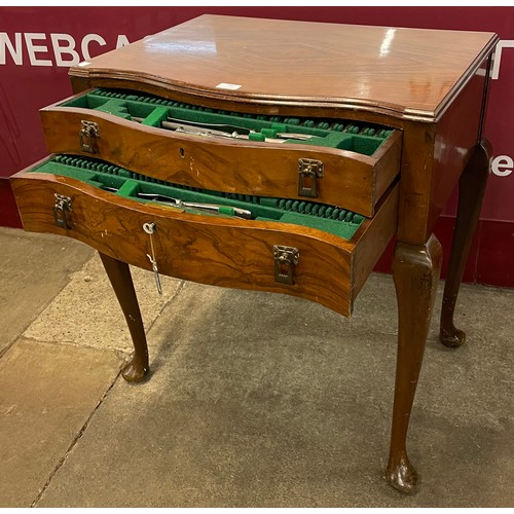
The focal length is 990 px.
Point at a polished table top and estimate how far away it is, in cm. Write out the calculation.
Pixel: (304, 64)
Edge pixels: (73, 67), (477, 67)
Size in the image = 477 − 73 = 404 px
Real size ≈ 74.9 cm
Distance = focal length × real size / size in the image = 990 × 74.9 / 404 = 183.5 cm
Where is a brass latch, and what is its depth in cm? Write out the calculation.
Pixel: (285, 263)
Edge pixels: (284, 283), (286, 247)
Size in the image = √((286 − 284)² + (283 − 247)²) = 36 px
Real size ≈ 5.7 cm
Distance = focal length × real size / size in the image = 990 × 5.7 / 36 = 156.8 cm
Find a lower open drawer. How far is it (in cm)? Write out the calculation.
Pixel: (209, 235)
Edge pixels: (14, 192), (375, 260)
Size in the image = √((375 − 14)² + (260 − 192)²) = 367 px
Real size ≈ 60.4 cm
Distance = focal length × real size / size in the image = 990 × 60.4 / 367 = 162.9 cm
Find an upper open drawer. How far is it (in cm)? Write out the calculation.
Pixel: (229, 148)
Edge pixels: (44, 120), (396, 173)
Size in the image = √((396 − 44)² + (173 − 120)²) = 356 px
Real size ≈ 59.2 cm
Distance = focal length × real size / size in the image = 990 × 59.2 / 356 = 164.6 cm
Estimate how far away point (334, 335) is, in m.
2.327
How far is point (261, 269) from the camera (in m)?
1.591
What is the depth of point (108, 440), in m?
2.042
